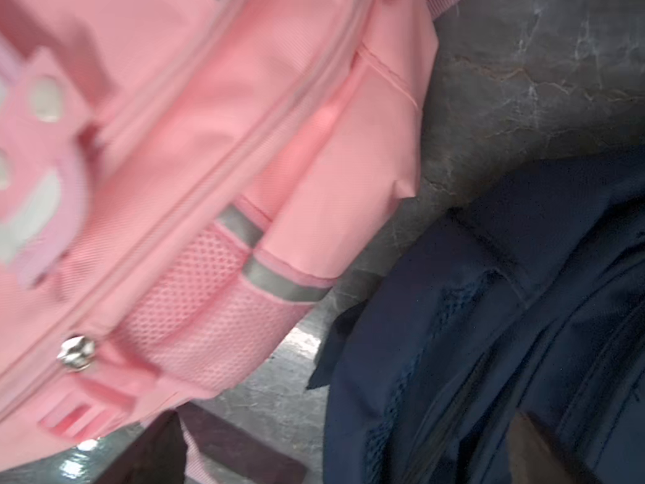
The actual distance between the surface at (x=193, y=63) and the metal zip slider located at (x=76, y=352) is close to 0.11 meters.
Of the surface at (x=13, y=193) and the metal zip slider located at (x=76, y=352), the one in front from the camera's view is the surface at (x=13, y=193).
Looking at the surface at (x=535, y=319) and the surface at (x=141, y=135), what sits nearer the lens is the surface at (x=141, y=135).
